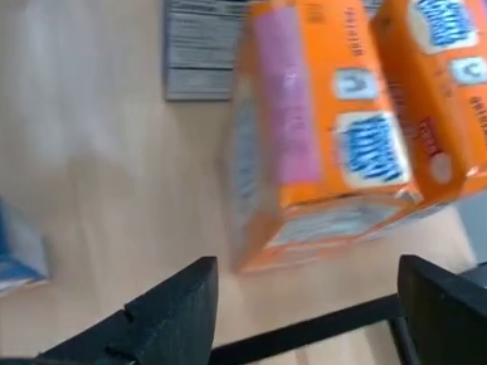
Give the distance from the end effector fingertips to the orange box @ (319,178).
25 mm

